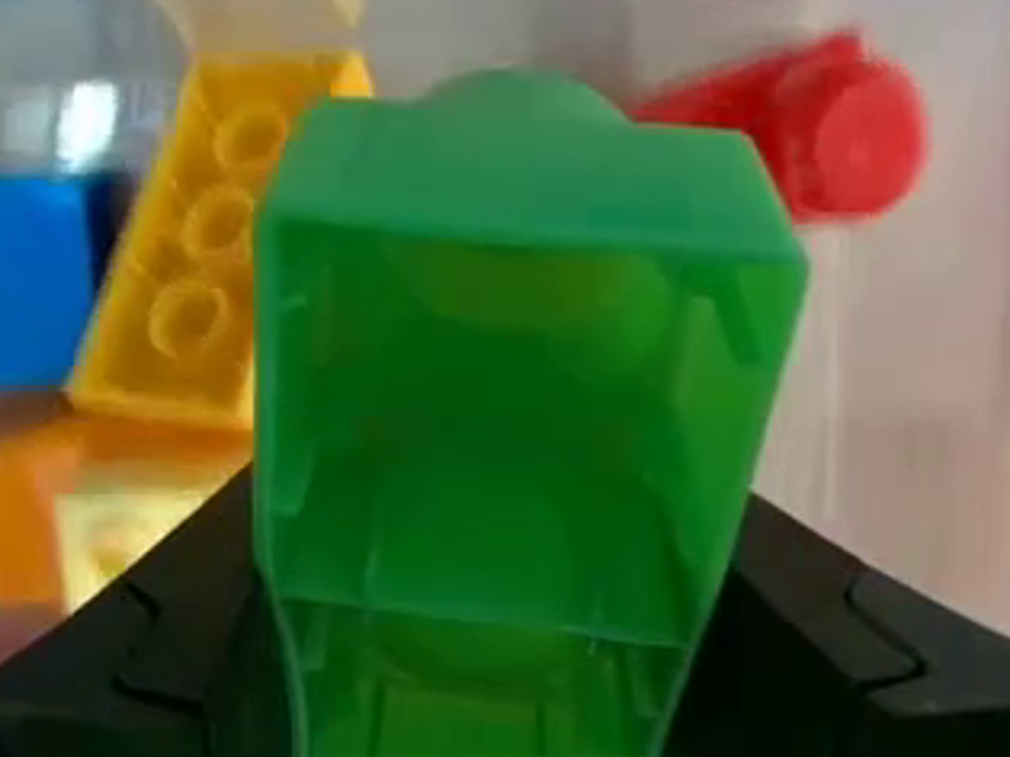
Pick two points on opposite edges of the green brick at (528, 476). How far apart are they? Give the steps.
Actual span ≈ 3.3 cm
Edge pixels: (258, 441), (744, 504)
Span in the image = sqrt((744 - 258)^2 + (504 - 441)^2) = 490 px
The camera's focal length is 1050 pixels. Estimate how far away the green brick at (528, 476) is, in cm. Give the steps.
Distance = focal length * actual span / span in the image = 1050 * 3.3 / 490 = 7.1 cm
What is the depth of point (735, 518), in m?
0.069
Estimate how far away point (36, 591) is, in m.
0.169
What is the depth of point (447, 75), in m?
0.196
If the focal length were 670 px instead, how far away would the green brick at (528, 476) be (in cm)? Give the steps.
Distance = focal length * actual span / span in the image = 670 * 3.3 / 490 = 4.5 cm
